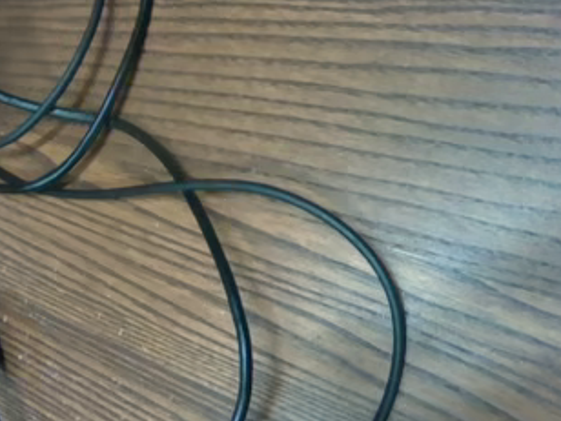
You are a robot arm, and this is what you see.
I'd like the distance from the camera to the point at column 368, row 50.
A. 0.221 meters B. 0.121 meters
A
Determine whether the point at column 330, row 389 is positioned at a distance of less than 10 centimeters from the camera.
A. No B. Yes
A
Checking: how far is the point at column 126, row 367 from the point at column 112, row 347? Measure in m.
0.011 meters
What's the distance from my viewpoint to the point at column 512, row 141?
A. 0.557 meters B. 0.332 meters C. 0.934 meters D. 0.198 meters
D
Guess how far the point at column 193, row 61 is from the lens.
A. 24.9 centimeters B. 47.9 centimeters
A
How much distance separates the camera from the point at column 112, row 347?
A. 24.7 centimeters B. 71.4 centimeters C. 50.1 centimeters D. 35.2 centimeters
A
